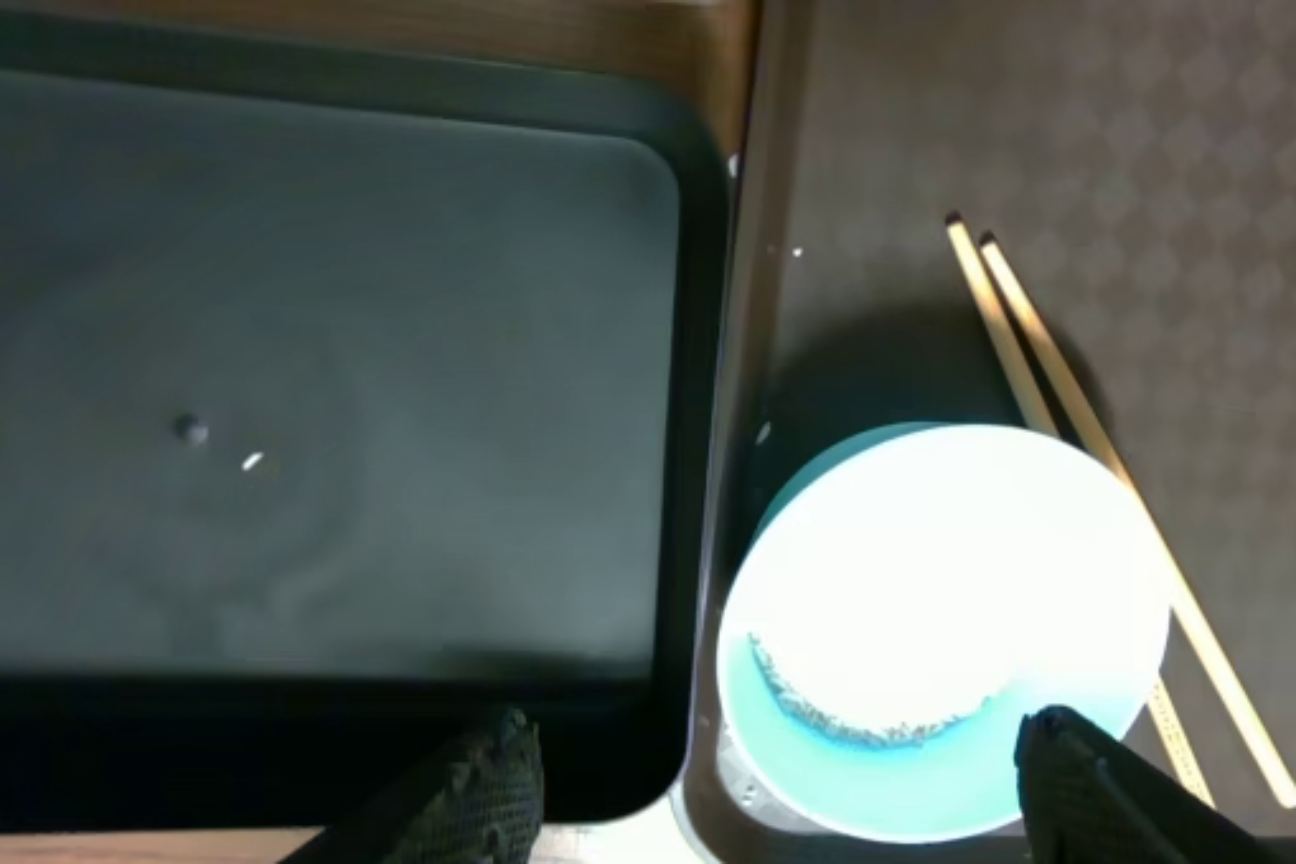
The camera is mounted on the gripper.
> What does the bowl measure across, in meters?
0.13 metres.
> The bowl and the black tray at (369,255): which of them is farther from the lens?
The bowl.
